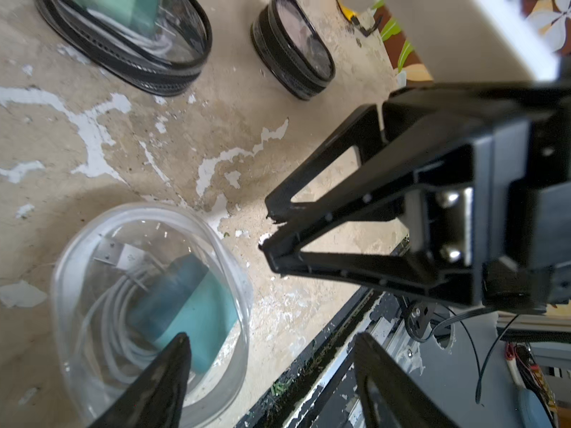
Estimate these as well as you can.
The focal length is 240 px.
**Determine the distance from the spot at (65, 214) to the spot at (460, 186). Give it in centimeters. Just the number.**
18.1

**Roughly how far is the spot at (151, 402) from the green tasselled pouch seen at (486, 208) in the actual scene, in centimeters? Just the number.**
not in the image

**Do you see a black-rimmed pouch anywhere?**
yes

